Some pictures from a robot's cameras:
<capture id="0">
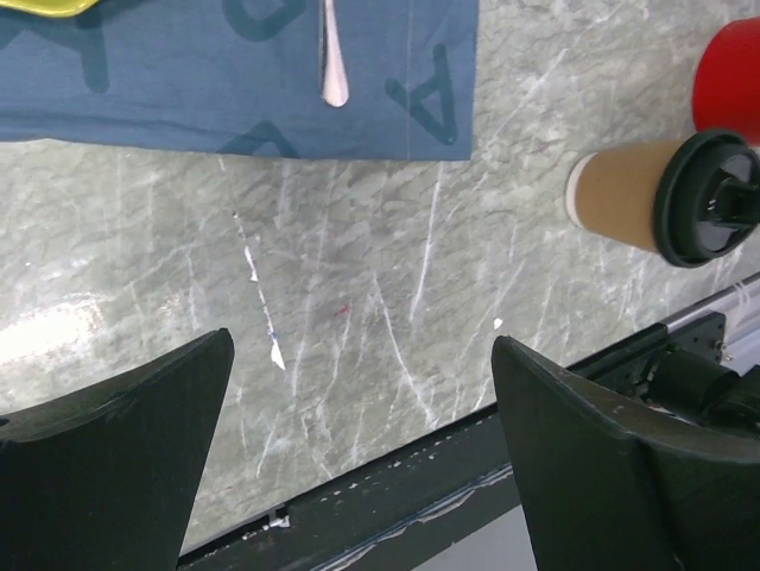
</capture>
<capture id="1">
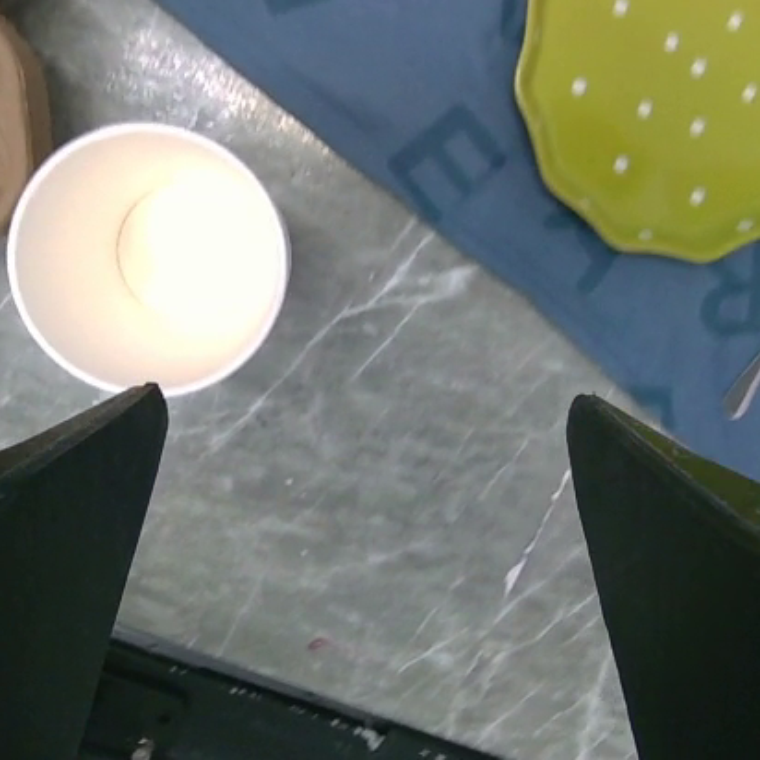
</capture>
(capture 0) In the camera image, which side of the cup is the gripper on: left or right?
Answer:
Left.
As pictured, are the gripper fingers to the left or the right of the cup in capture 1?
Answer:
Right.
